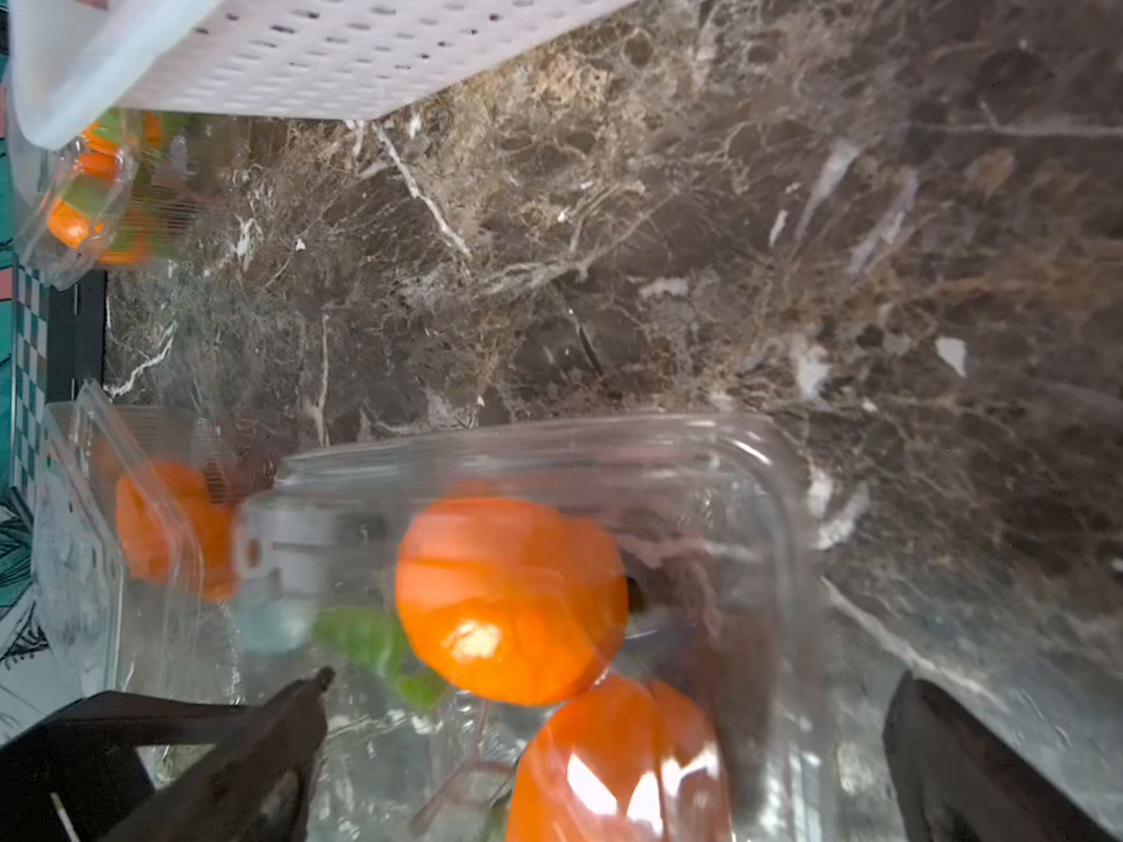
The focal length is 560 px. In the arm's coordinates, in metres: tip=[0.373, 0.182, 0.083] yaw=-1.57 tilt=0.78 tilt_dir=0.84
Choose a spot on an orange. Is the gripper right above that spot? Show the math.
Orange: pixel (491, 628)
Where the gripper would land: (762, 596)
Offset right in the picture ≈ -0.054 m
Offset up in the picture ≈ -0.006 m
Picture right, in the arm's axes = (cos(yaw), sin(yaw)) = (cos(-1.57), sin(-1.57)) = (0.001, -1.000)
Picture up, in the arm's axes = (-sin(yaw), cos(yaw)) = (1.000, 0.001)
Move = offset right * picture right + offset up * picture up = -0.054 * (0.001, -1.000) + (-0.006) * (1.000, 0.001) = (-0.006, 0.054) m
Goal = tip + move = (0.373, 0.182) + (-0.006, 0.054) = (0.367, 0.236) m
Length of the move = sqrt((-0.006)^2 + 0.054^2) = 0.054 m
Lined up (within 0.02 m)? 0.054 >= 0.02, so no
